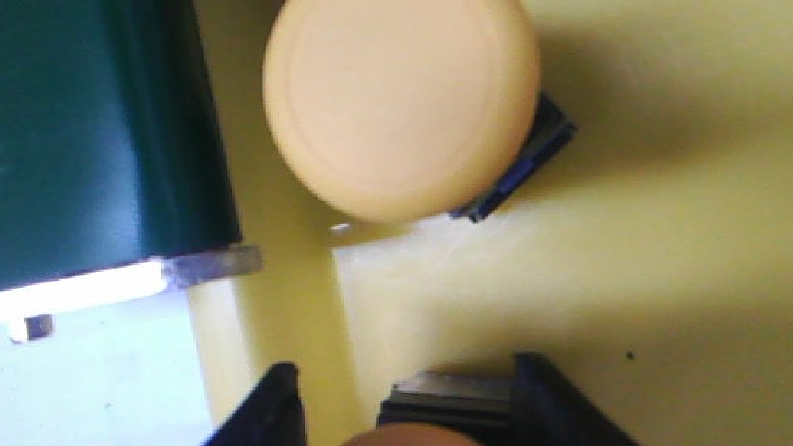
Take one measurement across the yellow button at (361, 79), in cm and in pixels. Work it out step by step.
Physical size ≈ 3.8 cm
Edges: (264, 79), (538, 79)
Apparent size = 538 - 264 = 274 px
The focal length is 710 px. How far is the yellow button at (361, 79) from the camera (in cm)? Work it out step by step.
Distance = focal length · physical size / apparent size = 710 · 3.8 / 274 = 9.8 cm
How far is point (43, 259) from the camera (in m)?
0.120
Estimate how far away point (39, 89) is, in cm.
11.9
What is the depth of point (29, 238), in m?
0.120
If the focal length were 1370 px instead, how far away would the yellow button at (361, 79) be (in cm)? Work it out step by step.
Distance = focal length · physical size / apparent size = 1370 · 3.8 / 274 = 19.0 cm
